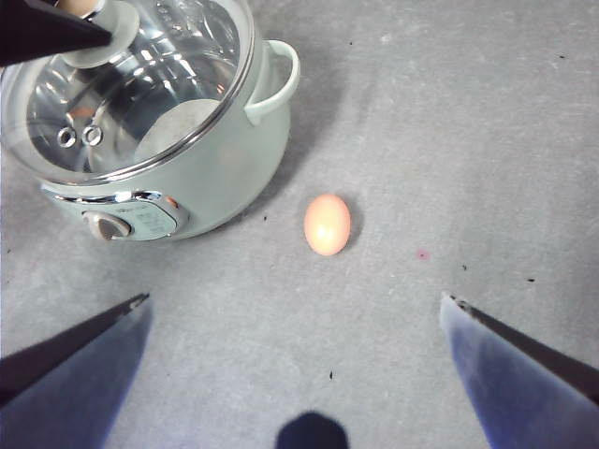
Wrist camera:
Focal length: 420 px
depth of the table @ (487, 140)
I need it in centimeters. 40.9 cm
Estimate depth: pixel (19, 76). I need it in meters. 0.386 m
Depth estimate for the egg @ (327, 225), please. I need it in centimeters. 37.1 cm
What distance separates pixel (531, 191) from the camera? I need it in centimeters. 38.1 cm
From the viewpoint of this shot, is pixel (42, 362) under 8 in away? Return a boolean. true
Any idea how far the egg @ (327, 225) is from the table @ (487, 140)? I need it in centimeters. 18.1 cm
